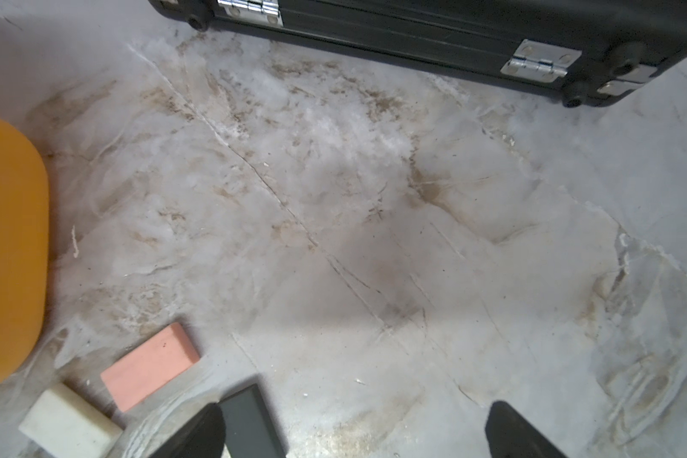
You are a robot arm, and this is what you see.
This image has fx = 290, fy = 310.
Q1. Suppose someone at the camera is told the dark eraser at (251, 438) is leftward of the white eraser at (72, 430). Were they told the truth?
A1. No

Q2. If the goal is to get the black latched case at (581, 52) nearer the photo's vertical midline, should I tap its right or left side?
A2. Right

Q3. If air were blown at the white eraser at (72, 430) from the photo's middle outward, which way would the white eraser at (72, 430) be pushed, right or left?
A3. Left

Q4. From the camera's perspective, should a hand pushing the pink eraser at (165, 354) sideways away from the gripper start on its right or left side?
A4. Right

